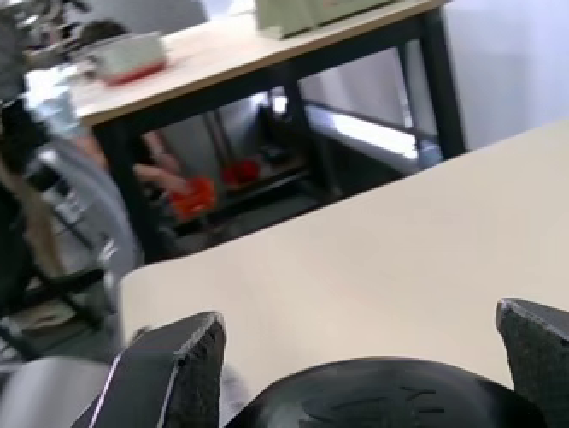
Am I right that pixel (163, 425) is closer to the camera than pixel (48, 415), or not?
Yes.
Am I right that pixel (212, 257) is closer to the camera than pixel (122, 420), or not?
No.
What is the depth value of pixel (356, 404), in cm?
7.7 cm.
What's the z-distance of pixel (395, 411) from the camera, in cm?
7.5 cm.
What's the depth to pixel (410, 382), in cm?
8.0 cm.
